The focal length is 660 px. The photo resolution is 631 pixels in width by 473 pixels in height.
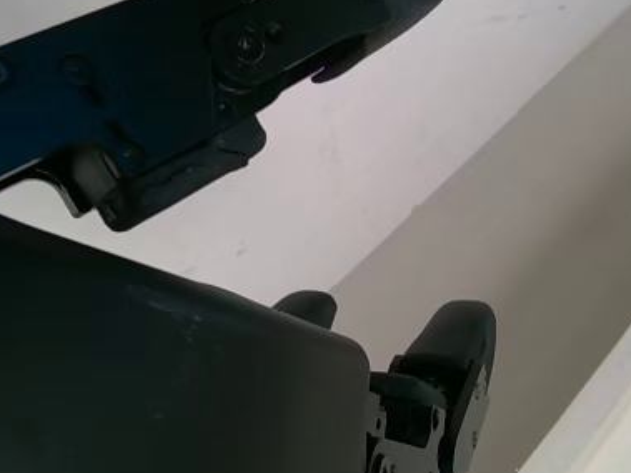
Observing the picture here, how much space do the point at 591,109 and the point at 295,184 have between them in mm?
718

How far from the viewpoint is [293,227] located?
0.58 metres

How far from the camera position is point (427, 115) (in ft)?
2.10

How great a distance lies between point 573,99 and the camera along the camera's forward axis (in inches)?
41.38

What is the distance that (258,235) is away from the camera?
541 mm

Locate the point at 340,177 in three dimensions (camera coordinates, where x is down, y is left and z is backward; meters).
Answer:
(-0.053, -0.022, -0.585)

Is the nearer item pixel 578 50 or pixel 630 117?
pixel 578 50

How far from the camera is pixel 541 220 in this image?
3.213 feet

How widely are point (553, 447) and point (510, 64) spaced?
16.76 inches

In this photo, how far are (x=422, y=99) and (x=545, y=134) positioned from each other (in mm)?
491

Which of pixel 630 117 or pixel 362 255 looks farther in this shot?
pixel 630 117

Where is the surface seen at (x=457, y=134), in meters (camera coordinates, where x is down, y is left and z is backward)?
(-0.114, -0.157, -0.722)

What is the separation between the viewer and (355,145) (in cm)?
57.0

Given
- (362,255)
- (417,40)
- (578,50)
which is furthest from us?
(578,50)

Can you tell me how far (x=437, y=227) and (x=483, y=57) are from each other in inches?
11.29

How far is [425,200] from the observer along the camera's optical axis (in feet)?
2.53

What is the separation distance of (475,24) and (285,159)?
243mm

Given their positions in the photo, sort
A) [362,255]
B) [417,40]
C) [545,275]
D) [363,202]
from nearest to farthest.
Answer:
[417,40]
[363,202]
[362,255]
[545,275]

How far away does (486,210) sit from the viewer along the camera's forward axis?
0.95 metres

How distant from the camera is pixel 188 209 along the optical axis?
17.83 inches

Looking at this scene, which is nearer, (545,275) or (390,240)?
(390,240)

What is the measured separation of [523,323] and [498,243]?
0.387 ft

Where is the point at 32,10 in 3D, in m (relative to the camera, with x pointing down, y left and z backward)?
(-0.101, 0.127, -0.284)
